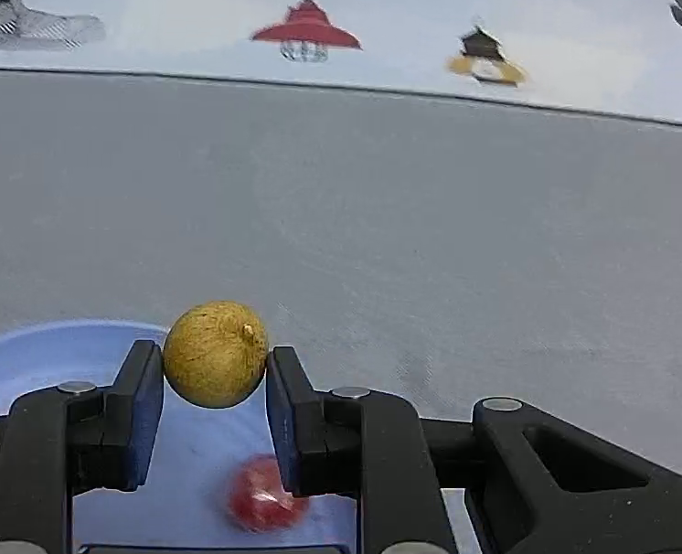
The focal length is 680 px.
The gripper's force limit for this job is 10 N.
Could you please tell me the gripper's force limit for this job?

10 N

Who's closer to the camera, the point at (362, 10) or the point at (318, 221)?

The point at (318, 221)

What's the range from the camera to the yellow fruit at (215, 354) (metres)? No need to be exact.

0.14 m

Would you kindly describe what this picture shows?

A black gripper holds a round yellow-brown fruit above a blue dish with a red object in it, on a grey surface with a patterned border behind.

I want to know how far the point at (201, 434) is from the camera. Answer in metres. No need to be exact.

0.27 m

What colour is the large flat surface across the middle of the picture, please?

The surface is grey.

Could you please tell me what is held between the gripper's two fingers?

A round fruit

